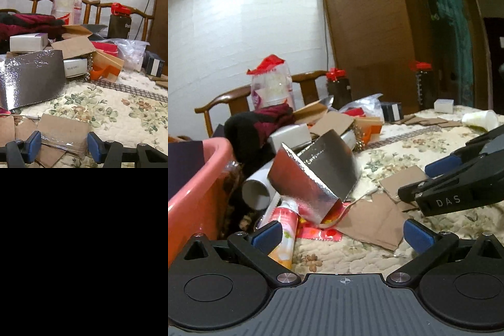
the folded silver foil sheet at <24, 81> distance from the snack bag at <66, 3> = 30 cm
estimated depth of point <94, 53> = 28 cm
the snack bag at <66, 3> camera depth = 39 cm
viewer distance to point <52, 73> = 23 cm
